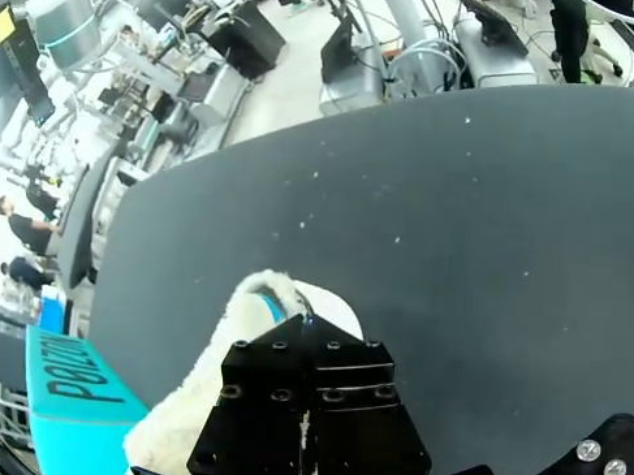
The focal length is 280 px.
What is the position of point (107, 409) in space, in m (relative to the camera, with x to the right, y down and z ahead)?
(-0.223, 0.194, 0.189)

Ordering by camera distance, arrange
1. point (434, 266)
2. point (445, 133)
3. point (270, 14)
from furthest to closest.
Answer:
point (270, 14)
point (445, 133)
point (434, 266)

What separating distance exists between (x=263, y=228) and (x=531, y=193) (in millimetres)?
204

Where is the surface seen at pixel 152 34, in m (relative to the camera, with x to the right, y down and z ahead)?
(-1.418, -1.745, 1.576)

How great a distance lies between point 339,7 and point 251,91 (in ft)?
3.61

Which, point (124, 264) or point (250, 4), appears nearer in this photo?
point (124, 264)

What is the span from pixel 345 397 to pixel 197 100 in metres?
1.93

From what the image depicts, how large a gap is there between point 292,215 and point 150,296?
0.758ft

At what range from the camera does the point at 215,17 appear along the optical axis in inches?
57.30

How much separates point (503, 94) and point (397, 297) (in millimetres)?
169

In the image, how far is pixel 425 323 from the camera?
0.14 m

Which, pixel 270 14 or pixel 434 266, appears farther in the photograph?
pixel 270 14

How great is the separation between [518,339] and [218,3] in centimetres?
437.8

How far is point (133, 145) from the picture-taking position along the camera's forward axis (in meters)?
2.43

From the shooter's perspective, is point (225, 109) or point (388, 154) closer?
point (388, 154)

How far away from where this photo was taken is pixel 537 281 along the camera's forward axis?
11.4 centimetres

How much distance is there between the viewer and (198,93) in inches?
60.78

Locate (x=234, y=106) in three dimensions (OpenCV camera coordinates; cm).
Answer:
(-58.2, -93.4, 174.3)

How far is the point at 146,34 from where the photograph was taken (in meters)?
1.55

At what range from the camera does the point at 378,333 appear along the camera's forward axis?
153 millimetres

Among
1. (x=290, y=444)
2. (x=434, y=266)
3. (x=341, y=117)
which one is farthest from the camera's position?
(x=341, y=117)

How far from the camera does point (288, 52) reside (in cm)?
175.8

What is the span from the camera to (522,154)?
0.14 metres
